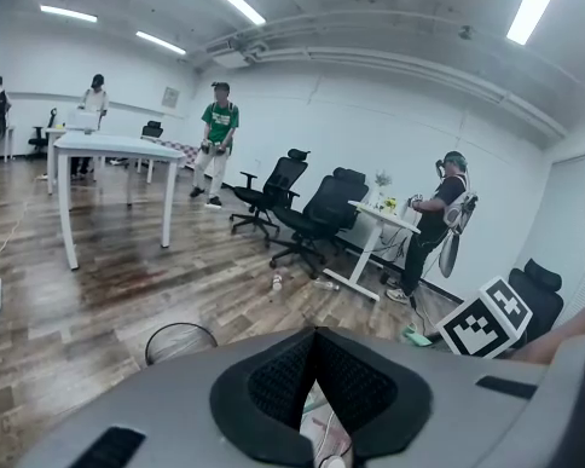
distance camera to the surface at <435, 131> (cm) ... 186
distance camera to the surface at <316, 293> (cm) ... 144
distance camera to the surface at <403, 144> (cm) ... 212
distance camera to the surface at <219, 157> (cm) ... 256
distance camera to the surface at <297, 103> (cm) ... 288
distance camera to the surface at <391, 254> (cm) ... 244
